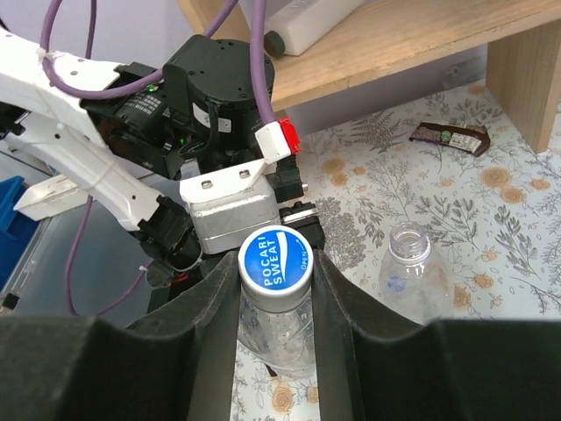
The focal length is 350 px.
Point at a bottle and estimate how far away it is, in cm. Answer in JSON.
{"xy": [415, 280], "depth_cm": 27.8}
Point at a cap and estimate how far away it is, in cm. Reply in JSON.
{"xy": [275, 258], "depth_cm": 12.9}
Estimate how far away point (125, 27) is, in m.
0.615
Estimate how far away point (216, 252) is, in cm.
17.0
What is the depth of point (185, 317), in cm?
7.7
